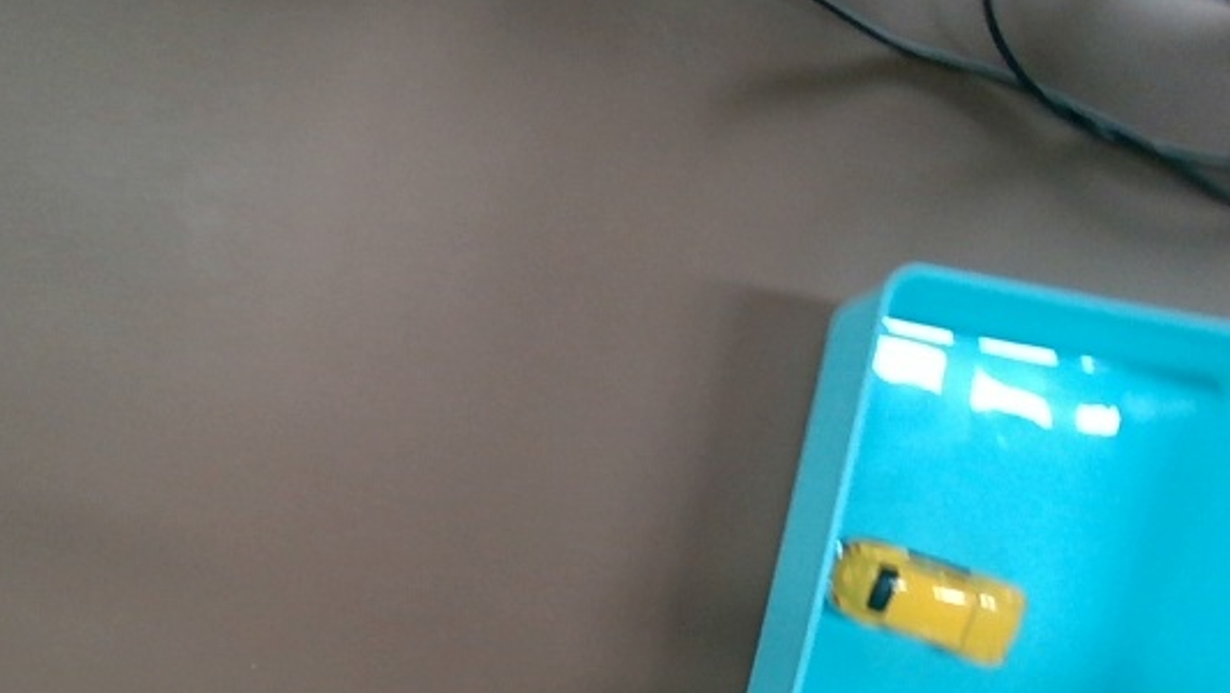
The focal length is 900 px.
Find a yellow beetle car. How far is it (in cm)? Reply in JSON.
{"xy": [903, 592], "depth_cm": 47.3}
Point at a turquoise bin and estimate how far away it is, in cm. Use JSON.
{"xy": [1023, 433], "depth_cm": 49.9}
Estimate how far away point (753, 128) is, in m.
0.492
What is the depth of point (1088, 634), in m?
0.507
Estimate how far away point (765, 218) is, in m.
0.496
